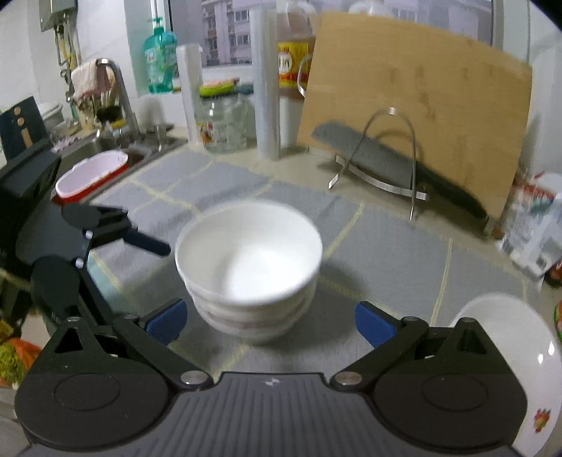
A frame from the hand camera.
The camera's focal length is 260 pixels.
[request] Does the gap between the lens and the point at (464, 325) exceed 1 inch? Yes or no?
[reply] yes
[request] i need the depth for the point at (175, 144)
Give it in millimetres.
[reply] approximately 589 millimetres
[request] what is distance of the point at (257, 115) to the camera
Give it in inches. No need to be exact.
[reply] approximately 18 inches
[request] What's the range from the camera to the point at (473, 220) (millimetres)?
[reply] approximately 353 millimetres
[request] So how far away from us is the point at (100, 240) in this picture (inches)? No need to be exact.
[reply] approximately 8 inches
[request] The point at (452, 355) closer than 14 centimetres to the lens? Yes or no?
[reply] yes
